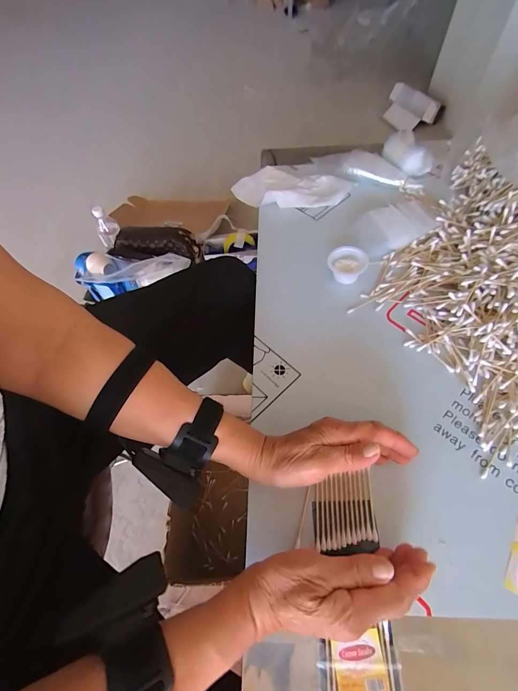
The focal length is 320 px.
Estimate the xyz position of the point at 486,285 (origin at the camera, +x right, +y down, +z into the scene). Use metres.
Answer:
(0.274, -0.071, 0.376)

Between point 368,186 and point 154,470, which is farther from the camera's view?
point 368,186

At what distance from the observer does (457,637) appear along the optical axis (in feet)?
0.827

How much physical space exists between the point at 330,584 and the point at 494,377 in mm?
284

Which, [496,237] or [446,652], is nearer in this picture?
[446,652]

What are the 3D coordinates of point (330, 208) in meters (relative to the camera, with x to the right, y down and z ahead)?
(0.121, -0.227, 0.533)

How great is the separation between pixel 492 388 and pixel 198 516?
0.619 m

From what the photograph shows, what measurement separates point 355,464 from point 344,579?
8.2 centimetres

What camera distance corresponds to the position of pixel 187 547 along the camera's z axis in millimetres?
661

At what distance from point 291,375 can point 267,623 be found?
234 millimetres

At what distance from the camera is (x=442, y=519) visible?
299 millimetres

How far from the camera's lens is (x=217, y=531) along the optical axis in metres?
0.675

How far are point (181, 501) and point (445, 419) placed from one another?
29.0cm

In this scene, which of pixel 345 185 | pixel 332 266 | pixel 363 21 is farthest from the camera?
pixel 363 21

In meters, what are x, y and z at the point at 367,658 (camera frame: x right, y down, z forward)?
(0.088, 0.252, 0.248)

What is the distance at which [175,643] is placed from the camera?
20.4 centimetres

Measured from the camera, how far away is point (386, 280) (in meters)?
0.440

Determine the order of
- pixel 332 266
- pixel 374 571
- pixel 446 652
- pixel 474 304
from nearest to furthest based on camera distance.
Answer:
1. pixel 374 571
2. pixel 446 652
3. pixel 474 304
4. pixel 332 266

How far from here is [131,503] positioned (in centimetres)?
74.2

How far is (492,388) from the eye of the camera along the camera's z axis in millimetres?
350

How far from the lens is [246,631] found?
0.217 metres

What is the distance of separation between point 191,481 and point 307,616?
142mm

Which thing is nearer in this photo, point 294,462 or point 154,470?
point 294,462
